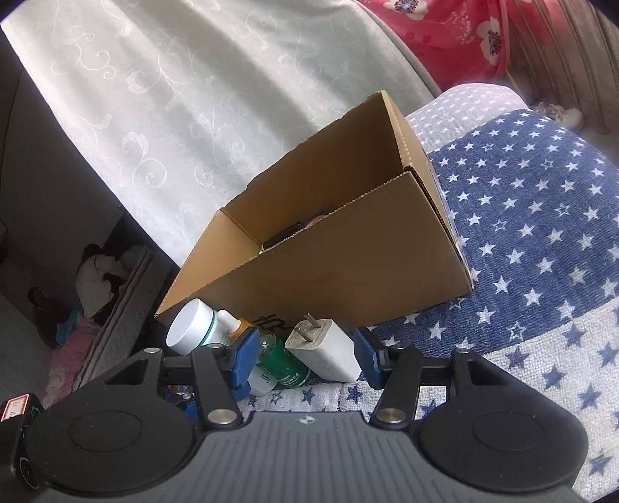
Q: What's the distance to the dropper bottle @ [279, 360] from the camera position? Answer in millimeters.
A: It's roughly 224 mm from the lens.
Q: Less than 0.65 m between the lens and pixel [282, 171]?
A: yes
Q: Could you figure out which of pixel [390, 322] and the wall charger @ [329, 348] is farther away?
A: Pixel [390, 322], I'd say.
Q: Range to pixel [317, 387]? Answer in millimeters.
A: Depth: 225 mm.
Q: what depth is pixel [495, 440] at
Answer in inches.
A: Approximately 1.7 in.
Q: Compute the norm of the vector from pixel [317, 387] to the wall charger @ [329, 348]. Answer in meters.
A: My estimate is 0.056 m.
